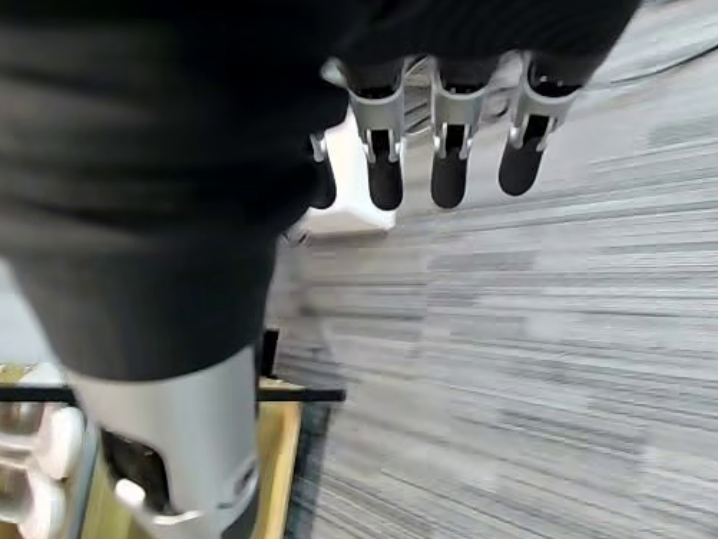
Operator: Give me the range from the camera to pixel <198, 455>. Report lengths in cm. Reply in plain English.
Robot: Along the camera's viewing axis, pixel <198, 455> is 6.3 centimeters out.
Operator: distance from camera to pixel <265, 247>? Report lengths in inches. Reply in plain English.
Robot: The z-distance from the camera to pixel <265, 247> is 2.4 inches.
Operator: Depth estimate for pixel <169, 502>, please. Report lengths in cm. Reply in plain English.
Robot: The z-distance from the camera to pixel <169, 502> is 6.6 centimeters.
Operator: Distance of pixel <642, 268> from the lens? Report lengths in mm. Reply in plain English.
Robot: Pixel <642, 268> appears at a camera distance of 570 millimeters.
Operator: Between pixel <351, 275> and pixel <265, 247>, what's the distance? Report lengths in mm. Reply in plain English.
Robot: Pixel <351, 275> and pixel <265, 247> sit about 874 millimeters from each other.
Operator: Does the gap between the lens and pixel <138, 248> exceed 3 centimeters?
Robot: Yes
